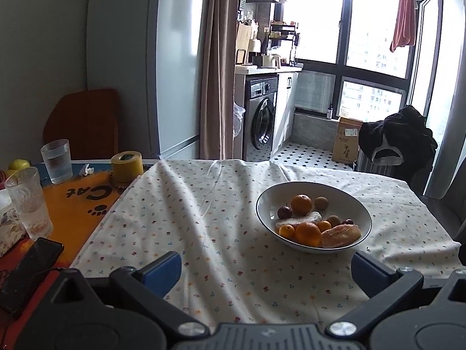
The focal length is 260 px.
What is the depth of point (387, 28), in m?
2.128
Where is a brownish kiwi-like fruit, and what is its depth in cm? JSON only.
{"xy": [321, 201], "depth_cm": 49.8}
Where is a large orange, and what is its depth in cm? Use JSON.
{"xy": [301, 204], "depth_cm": 47.0}
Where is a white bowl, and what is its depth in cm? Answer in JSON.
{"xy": [366, 213], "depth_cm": 44.6}
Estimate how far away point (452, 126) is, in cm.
109.3
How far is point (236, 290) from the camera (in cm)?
32.5
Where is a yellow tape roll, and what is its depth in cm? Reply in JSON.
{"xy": [127, 166], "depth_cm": 53.4}
